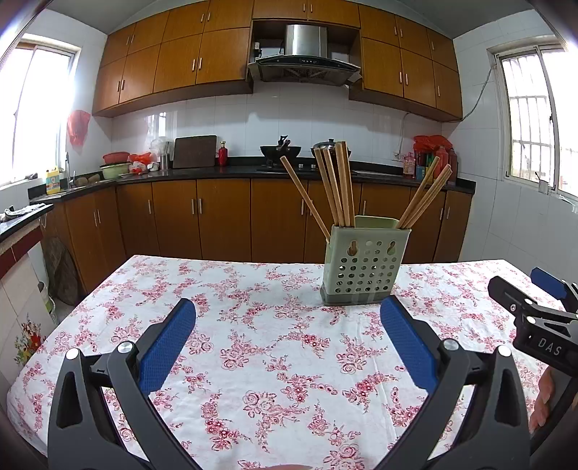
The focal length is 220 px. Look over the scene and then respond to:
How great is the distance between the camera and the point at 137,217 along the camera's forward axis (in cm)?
145.8

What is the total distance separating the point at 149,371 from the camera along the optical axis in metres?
0.061

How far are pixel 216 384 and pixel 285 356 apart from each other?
0.317 ft

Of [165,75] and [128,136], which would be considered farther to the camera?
[128,136]

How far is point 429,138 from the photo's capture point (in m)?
1.753

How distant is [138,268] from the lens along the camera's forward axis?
431 mm

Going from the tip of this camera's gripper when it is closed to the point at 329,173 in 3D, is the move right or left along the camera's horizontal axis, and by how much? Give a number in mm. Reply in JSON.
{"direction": "right", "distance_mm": 50}

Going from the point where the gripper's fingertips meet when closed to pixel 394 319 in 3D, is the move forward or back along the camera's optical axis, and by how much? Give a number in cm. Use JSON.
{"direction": "back", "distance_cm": 3.4}

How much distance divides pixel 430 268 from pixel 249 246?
1.261 meters

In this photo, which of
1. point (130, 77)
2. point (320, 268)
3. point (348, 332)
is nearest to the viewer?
point (348, 332)

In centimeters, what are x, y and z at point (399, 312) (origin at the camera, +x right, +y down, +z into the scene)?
(5.3, 3.7, 9.3)

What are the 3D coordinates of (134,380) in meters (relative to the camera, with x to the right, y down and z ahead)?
(-0.050, 0.048, 0.048)

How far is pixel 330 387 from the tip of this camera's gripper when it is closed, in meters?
0.170

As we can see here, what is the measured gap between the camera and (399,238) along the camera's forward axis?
0.326 meters

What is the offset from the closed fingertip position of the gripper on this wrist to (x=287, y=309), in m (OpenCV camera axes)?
(-0.001, 0.087, 0.223)

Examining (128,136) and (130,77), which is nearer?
(130,77)

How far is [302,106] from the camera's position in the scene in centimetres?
177.6

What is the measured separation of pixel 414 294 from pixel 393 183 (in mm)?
1290

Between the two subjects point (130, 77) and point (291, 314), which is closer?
point (291, 314)

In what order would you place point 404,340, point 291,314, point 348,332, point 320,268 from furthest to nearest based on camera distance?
point 320,268 → point 291,314 → point 348,332 → point 404,340

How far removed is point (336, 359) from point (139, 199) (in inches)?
67.93

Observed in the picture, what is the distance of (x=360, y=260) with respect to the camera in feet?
1.107

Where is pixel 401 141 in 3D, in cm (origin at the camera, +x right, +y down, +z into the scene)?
(113.4, -93.8, 189.1)

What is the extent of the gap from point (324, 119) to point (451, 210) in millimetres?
1387

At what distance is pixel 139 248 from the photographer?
5.084ft

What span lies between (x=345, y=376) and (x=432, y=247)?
73.04 inches

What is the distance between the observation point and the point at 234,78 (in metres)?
1.346
